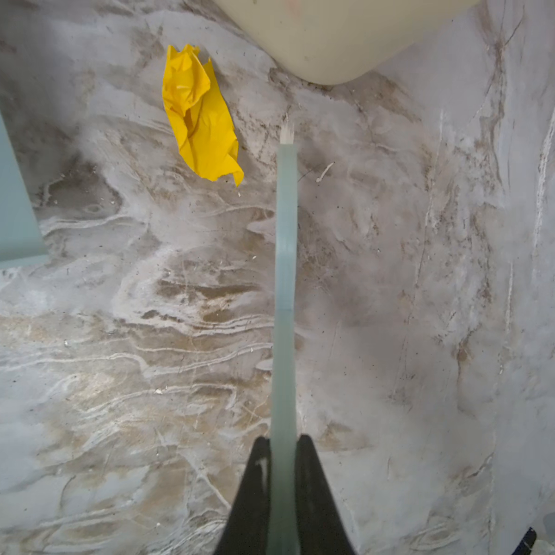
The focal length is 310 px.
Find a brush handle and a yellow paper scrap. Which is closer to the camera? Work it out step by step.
Brush handle: pixel (281, 525), depth: about 6.3 cm
Yellow paper scrap: pixel (195, 105), depth: about 18.5 cm
Depths: 6.3 < 18.5
Answer: brush handle
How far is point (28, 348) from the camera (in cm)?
17.6
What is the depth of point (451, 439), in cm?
31.2
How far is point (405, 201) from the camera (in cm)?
25.3
